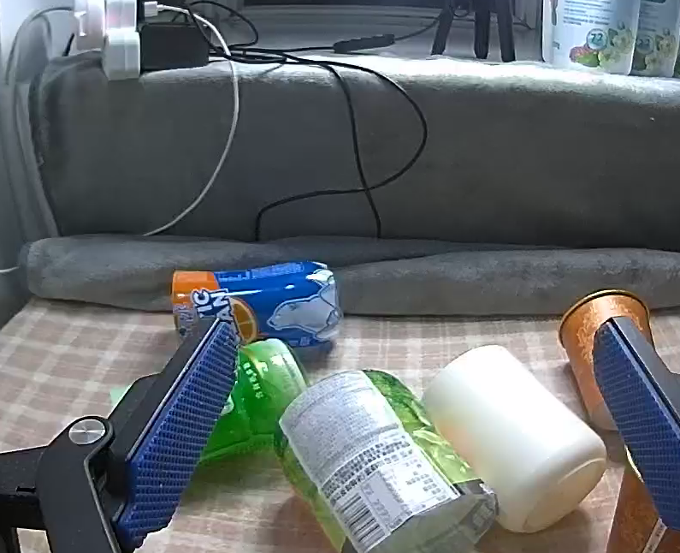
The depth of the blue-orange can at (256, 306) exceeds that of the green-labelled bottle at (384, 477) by 0.16 meters.
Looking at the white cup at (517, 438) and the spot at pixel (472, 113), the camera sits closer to the white cup at (517, 438).
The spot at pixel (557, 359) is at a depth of 0.39 meters.
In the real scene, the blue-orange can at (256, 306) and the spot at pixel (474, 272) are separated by 0.18 meters, point to point.
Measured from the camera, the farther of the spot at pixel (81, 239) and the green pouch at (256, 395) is the spot at pixel (81, 239).
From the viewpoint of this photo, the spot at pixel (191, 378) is 0.10 meters away.
